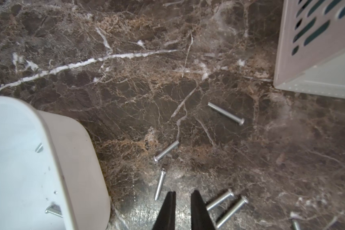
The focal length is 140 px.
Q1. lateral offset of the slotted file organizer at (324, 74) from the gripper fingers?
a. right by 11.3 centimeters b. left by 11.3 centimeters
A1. a.

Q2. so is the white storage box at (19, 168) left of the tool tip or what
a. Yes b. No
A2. a.

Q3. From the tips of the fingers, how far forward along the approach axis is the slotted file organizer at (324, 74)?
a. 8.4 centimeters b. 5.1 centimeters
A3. b.

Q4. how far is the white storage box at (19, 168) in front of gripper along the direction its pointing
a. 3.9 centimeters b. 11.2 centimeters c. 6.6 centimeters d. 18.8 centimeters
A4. c.

